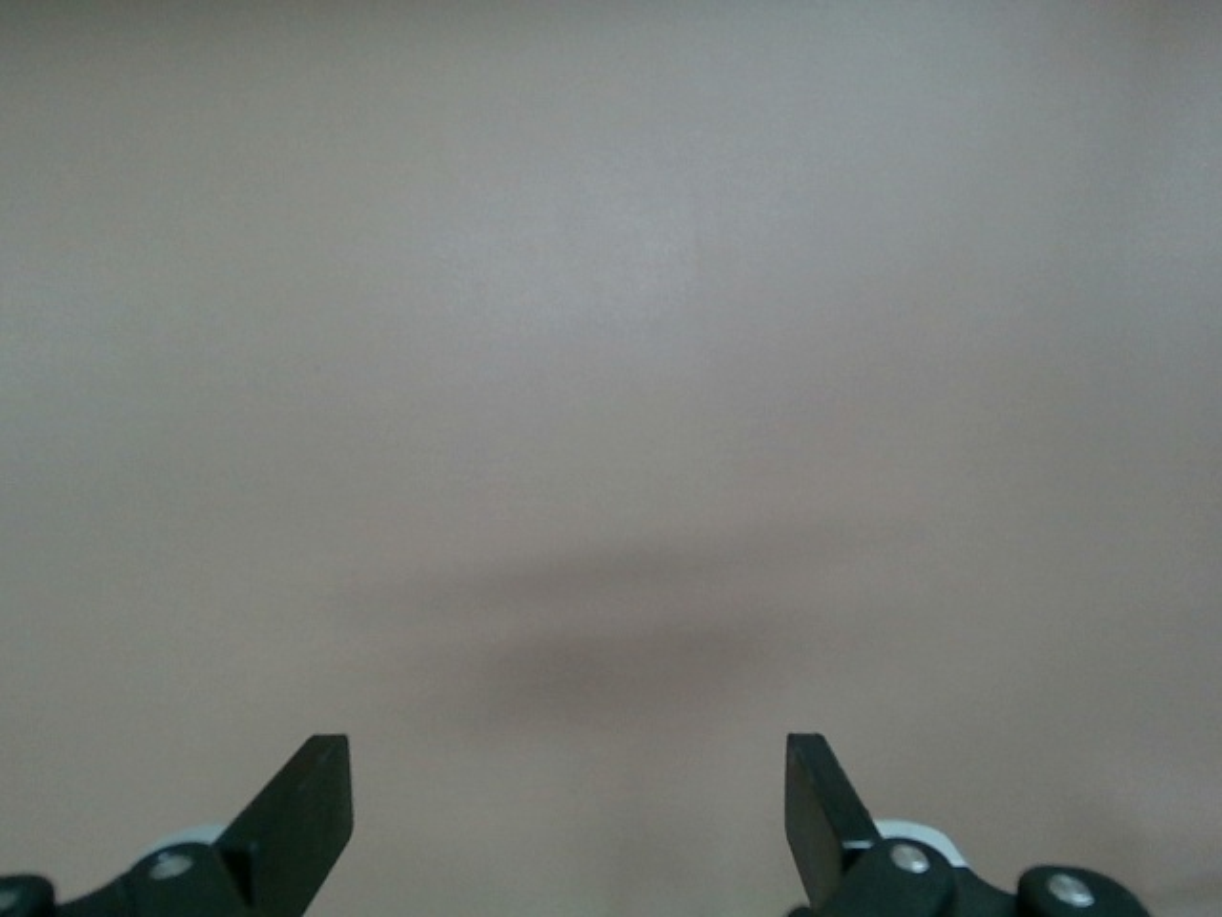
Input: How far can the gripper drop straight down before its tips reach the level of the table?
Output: 0.45 meters.
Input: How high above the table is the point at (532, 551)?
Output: 0.00 meters.
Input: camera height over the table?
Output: 0.60 meters.
